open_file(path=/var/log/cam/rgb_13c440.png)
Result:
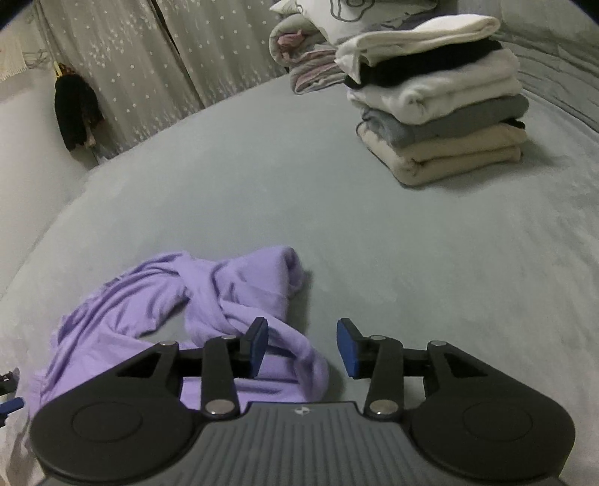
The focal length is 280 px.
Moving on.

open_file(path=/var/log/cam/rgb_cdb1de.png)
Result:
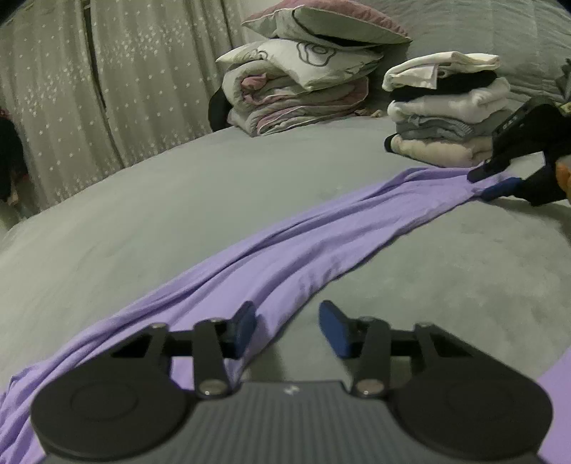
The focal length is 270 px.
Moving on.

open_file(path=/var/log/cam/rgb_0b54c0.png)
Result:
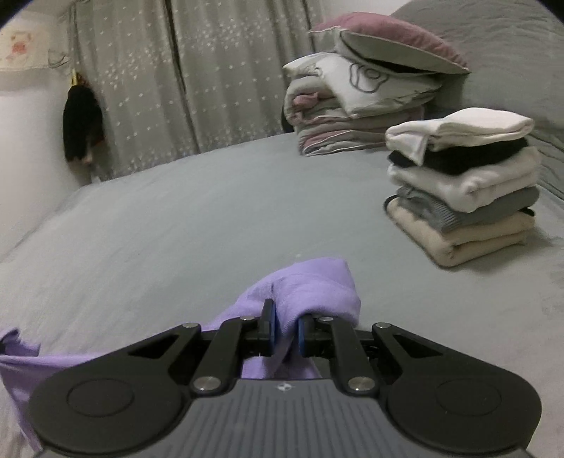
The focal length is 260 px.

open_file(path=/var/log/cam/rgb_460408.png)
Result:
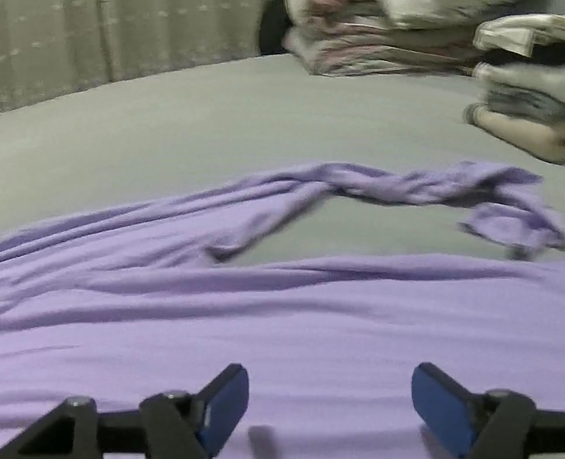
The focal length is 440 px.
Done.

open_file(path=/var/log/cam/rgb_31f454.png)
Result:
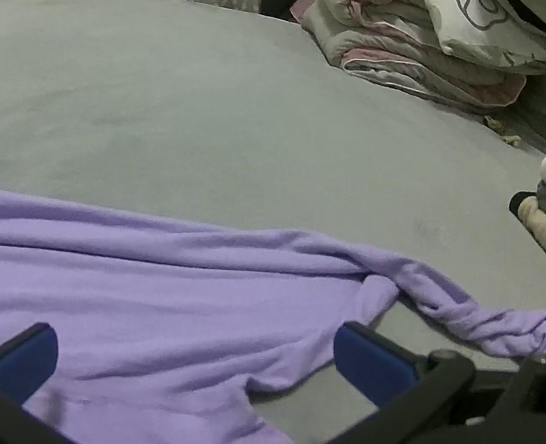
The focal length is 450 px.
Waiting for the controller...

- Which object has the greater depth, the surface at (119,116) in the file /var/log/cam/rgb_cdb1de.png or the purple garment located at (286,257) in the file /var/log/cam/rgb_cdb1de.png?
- The surface at (119,116) in the file /var/log/cam/rgb_cdb1de.png
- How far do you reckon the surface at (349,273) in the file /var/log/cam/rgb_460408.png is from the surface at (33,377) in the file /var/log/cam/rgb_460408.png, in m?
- 0.197 metres
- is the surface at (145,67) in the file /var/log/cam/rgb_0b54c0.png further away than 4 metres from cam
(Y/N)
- N
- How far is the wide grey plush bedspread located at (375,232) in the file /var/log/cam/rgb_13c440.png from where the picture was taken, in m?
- 0.263 metres
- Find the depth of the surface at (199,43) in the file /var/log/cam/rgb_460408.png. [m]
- 2.360 metres
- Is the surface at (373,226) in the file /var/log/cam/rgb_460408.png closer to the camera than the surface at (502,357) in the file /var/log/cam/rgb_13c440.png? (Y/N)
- N
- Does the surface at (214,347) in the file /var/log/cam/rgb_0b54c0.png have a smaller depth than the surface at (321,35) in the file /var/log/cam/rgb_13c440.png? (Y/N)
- Y
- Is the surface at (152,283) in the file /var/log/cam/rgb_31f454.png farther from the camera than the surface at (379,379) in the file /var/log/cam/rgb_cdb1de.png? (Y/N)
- Y
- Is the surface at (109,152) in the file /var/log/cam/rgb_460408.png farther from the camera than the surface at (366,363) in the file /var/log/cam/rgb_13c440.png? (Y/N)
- Y
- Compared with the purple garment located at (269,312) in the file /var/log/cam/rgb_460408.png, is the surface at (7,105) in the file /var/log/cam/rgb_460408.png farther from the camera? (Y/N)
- Y
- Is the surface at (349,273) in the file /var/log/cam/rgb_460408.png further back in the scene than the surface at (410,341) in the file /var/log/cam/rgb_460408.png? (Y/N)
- Y
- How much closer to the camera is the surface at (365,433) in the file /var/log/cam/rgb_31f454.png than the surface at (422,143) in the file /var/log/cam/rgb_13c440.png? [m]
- 0.193 metres
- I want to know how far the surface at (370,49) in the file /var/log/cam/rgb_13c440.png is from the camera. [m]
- 0.204 metres
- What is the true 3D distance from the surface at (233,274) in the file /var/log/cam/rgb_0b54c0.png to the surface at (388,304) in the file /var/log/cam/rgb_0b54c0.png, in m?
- 0.203 metres
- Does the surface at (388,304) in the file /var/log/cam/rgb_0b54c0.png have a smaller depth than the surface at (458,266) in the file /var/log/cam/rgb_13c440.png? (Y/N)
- N
